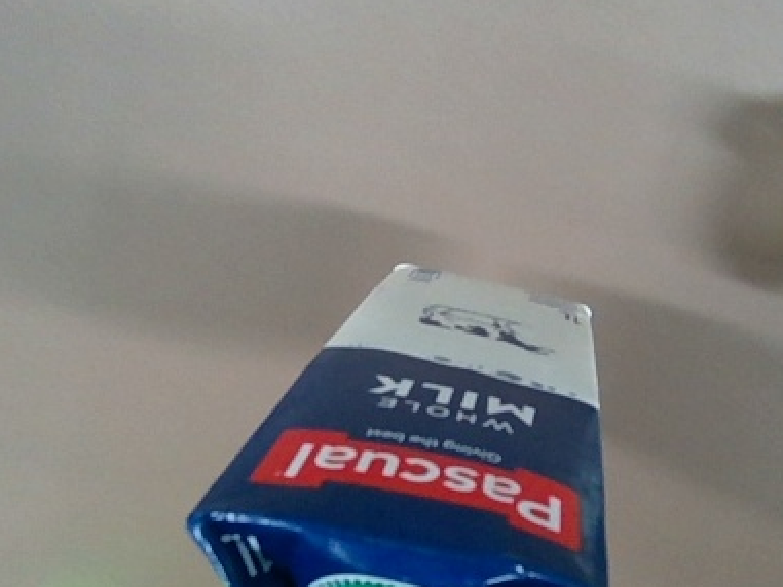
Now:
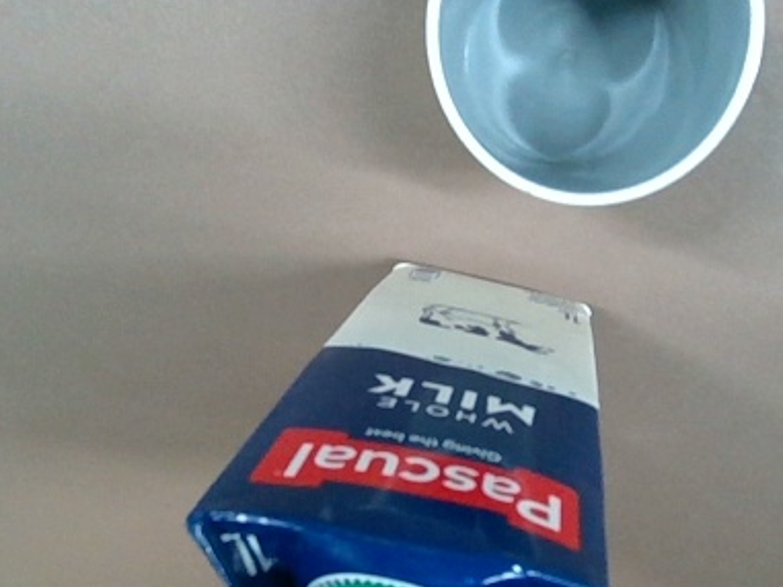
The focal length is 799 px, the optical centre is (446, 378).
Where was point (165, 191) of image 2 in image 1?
[558, 282]
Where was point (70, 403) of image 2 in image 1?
hidden
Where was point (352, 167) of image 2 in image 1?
[702, 272]
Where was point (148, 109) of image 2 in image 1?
[556, 225]
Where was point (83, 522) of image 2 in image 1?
hidden
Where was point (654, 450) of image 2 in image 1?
out of view
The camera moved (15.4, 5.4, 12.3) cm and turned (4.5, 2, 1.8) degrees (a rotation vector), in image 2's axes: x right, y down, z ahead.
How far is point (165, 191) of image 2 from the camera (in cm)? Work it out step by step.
In image 1: (558, 282)
Lens distortion: small
With the camera's turn undone = (558, 282) rotated by (-4.5, -2, -1.8) degrees = (527, 342)
Disparity in x = 527 - 165 = 362 px
Pixels from centre = 527 - 446 = 81 px
Depth = (focal length × move right - pixels from centre × move ahead) / disparity = (799 × 15.4 - 81 × 12.3) / 362 = (12304.6 - 996.3) / 362 = 11308.3 / 362 = 31.2 cm
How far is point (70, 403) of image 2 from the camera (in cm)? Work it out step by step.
In image 1: hidden, so can't triangulate
Depth ≈ 34.4 cm
